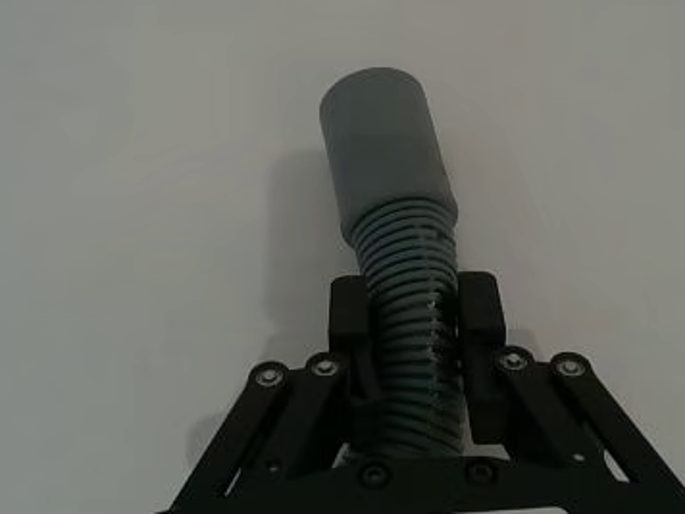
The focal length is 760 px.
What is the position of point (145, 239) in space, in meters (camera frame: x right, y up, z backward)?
(-0.052, 0.005, -0.204)

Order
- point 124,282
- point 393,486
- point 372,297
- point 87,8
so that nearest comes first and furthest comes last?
point 393,486
point 372,297
point 124,282
point 87,8

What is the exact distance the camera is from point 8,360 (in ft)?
0.639

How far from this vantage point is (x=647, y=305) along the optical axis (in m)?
0.180

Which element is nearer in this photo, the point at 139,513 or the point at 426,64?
the point at 139,513

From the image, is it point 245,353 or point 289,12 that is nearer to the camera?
point 245,353

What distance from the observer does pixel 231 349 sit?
0.189m

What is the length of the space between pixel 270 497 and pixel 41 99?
0.518 feet

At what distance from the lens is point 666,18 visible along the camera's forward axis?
212 mm

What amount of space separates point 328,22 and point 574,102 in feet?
0.253

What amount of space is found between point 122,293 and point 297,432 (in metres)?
0.079

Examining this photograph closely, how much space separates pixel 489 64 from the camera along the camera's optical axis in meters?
0.213

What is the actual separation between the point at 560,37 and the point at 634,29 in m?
0.021

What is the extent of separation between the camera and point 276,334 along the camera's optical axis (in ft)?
0.620

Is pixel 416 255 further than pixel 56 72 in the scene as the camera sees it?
No

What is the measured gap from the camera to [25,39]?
0.774ft

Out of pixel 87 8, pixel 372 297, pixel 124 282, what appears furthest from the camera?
pixel 87 8

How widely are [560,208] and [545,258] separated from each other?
0.049 feet

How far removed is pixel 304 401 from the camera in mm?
145

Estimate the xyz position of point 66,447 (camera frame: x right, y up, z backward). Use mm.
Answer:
(-65, -45, -184)

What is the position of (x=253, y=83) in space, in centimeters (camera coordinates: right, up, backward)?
(-2.6, 5.1, -22.0)

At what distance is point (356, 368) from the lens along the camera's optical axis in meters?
0.154

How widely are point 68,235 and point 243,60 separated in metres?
0.071
